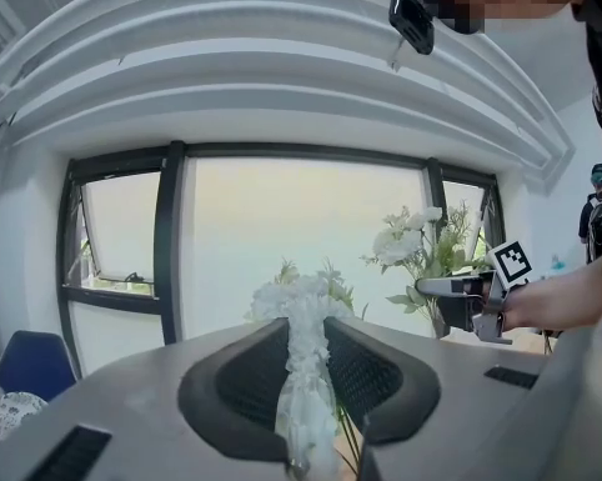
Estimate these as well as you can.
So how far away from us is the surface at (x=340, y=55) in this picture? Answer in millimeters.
605 millimeters.
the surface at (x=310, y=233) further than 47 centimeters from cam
Yes.
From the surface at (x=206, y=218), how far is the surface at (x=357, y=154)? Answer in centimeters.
94.4 centimeters.
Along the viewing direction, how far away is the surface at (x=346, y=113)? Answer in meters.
0.737 meters.
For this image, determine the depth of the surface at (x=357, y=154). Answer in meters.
1.031 meters.
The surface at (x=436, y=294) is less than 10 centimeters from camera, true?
No.
